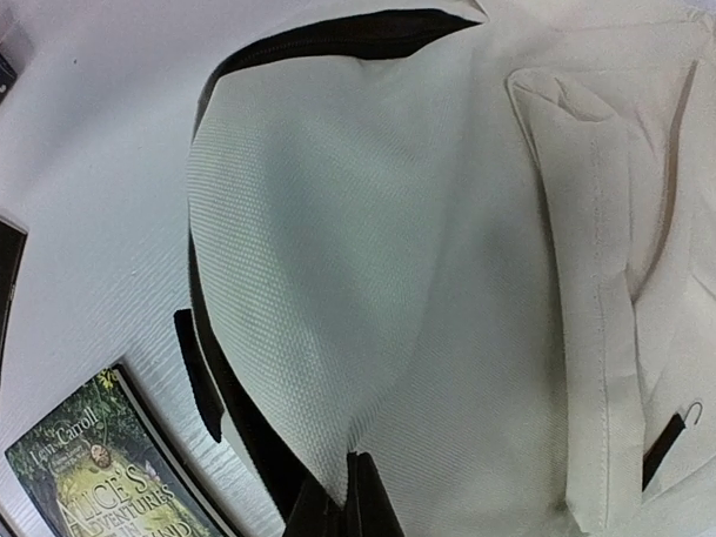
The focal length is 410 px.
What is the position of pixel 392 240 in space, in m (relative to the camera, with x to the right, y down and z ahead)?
(0.013, -0.011, 0.158)

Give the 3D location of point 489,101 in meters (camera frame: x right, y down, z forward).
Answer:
(0.062, -0.078, 0.172)

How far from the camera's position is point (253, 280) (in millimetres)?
107

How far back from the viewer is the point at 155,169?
0.22 metres

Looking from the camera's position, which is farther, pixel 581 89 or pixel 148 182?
pixel 148 182

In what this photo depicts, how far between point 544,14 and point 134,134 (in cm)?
25.7

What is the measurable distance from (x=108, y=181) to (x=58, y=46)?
0.476 ft

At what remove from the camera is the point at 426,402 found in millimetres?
160

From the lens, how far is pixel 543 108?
0.17m

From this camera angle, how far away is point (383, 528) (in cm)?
6.6

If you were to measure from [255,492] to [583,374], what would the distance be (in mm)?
185

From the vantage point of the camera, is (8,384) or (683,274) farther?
(8,384)

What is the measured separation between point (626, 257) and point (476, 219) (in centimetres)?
7.1

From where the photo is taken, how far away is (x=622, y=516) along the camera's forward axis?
0.452 feet

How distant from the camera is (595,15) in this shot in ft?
0.60

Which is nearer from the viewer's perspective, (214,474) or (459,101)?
(459,101)

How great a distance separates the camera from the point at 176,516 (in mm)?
194

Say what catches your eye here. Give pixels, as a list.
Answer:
- cream fabric [370,369]
